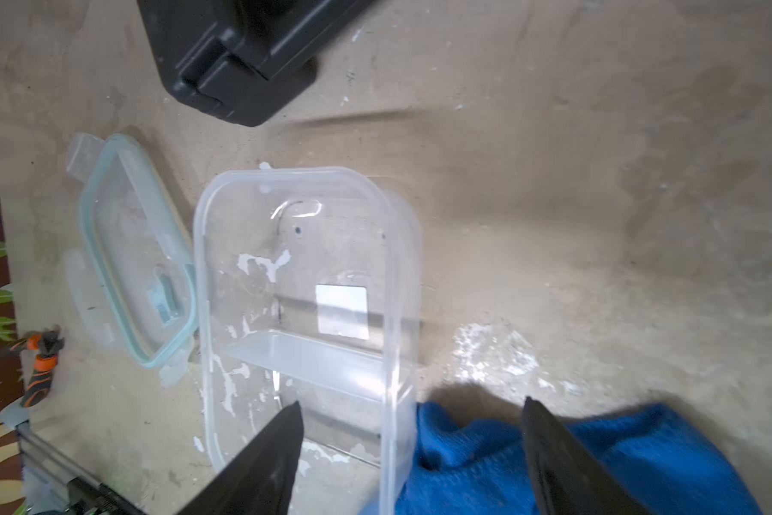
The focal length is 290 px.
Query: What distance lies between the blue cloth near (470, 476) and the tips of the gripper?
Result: Something like 94 mm.
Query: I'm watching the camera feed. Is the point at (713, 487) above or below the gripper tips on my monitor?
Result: The point at (713, 487) appears below the gripper tips in the shot.
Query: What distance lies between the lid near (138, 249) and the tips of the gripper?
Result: Something like 365 mm.
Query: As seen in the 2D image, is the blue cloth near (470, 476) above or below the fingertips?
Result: The blue cloth near (470, 476) appears below the fingertips in the 2D image.
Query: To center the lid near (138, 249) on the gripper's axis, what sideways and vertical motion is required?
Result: You'd move 293 mm left and 44 mm down.
